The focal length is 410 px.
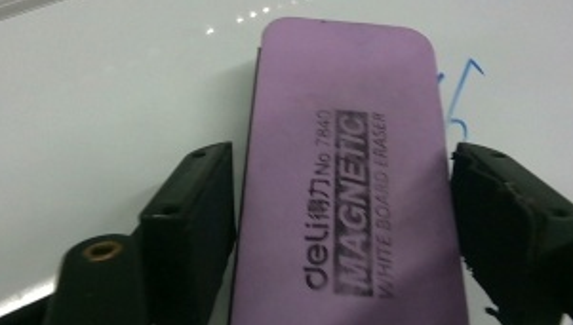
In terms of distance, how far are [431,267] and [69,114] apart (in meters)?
0.116

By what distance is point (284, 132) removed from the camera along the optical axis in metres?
0.091

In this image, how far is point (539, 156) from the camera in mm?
136

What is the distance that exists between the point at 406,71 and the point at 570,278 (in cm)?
5.7

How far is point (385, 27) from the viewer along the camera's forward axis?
0.343ft

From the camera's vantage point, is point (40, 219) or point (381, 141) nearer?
point (381, 141)

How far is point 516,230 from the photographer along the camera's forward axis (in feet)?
0.221

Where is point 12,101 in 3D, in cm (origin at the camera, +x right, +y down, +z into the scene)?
(-8.7, -1.9, 13.3)

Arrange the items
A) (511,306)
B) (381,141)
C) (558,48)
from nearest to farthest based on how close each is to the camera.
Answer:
(511,306), (381,141), (558,48)

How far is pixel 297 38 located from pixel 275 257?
54 mm

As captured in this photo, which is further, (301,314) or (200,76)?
(200,76)

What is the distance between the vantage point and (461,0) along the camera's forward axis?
0.548 feet

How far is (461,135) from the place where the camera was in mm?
138

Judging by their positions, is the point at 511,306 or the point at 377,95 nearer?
the point at 511,306

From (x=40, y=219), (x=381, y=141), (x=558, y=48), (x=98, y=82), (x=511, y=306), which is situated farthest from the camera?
(x=558, y=48)

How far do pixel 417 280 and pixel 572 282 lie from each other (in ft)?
0.083

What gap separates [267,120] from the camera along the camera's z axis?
3.63 inches

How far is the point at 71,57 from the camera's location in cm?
14.2

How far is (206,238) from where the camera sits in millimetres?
74

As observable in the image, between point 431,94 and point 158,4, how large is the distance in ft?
0.357

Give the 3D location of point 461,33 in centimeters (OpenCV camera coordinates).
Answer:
(6.9, -5.1, 15.9)

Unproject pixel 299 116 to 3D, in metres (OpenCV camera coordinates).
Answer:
(0.003, -0.010, 0.093)
